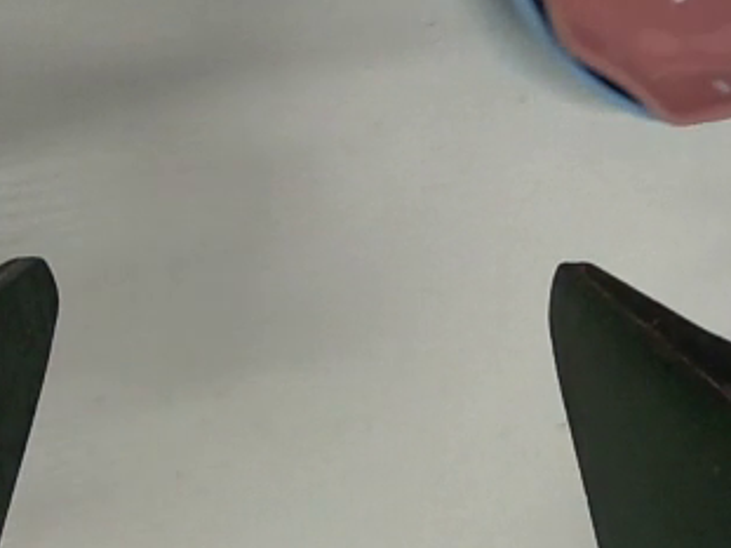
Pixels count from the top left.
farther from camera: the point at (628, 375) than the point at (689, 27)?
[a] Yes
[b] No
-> b
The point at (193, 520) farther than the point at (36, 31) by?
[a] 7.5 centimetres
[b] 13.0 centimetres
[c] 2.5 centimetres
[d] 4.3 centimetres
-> a
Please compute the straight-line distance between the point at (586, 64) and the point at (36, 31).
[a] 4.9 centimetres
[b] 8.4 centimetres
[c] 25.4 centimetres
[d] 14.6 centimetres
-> d
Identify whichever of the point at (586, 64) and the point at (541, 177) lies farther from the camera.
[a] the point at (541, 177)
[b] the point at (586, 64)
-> a
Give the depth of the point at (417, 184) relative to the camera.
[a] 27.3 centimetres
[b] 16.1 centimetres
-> a
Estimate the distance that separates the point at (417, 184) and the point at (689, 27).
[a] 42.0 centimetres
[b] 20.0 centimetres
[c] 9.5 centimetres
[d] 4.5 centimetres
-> c
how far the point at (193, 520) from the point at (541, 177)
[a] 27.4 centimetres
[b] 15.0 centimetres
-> b
